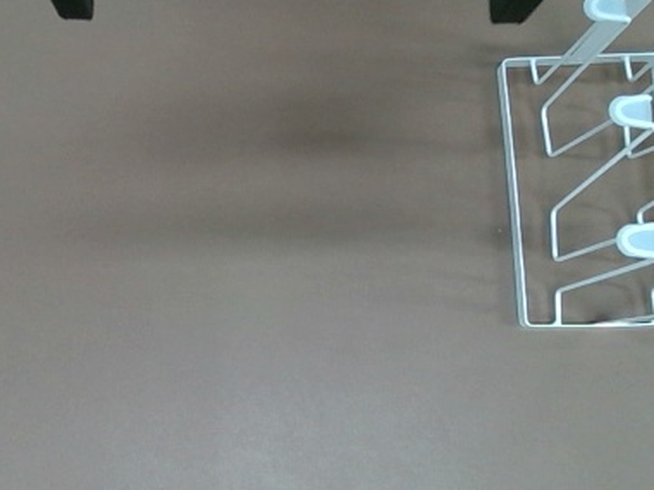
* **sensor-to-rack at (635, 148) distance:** 559 millimeters
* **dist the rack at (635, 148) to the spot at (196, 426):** 405 millimeters
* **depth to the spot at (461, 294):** 521 millimeters
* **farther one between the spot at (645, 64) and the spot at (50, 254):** the spot at (645, 64)
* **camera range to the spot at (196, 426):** 482 millimeters
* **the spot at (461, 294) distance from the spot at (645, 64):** 248 millimeters
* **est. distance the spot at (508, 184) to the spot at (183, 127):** 261 millimeters
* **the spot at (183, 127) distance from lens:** 533 millimeters
